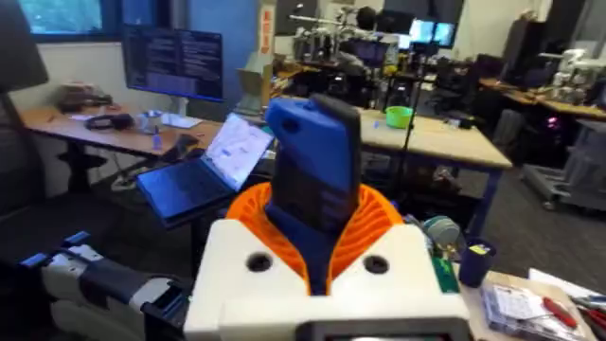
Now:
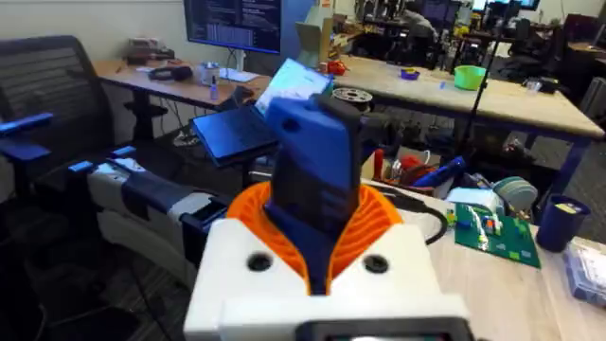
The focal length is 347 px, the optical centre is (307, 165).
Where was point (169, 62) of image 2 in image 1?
[107, 108]
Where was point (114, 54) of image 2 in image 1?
[45, 101]
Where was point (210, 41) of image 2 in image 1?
[151, 88]
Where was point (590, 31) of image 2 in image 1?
[496, 68]
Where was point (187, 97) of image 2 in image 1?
[129, 147]
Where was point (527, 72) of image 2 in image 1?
[450, 104]
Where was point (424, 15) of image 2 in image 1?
[357, 55]
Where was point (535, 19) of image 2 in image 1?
[452, 56]
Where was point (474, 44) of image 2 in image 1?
[401, 87]
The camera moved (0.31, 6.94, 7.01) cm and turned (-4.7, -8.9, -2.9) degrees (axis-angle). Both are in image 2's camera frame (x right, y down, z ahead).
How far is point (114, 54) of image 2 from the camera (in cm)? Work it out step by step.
Match in image 1: (45, 101)
Lens distortion: small
With the camera's turn undone = (45, 101) rotated by (4.7, 8.9, 2.9) degrees = (121, 68)
Disparity in y = 68 − 54 = 14 px
Pixels from centre = 68 − 165 = -97 px
Depth = (focal length × move down − pixels from centre × move ahead) ÷ disparity = (347 × 6.94 − (-97) × 7.01) ÷ 14 = (2408.18 − (-679.97)) ÷ 14 = 3088.15 ÷ 14 = 220.6 cm
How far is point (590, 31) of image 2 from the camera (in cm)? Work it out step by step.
Match in image 1: (496, 68)
Lens distortion: small
With the camera's turn undone = (496, 68) rotated by (4.7, 8.9, 2.9) degrees = (586, 37)
Disparity in y = 37 − 31 = 6 px, too small to triangulate
Depth ≈ 545.0 cm
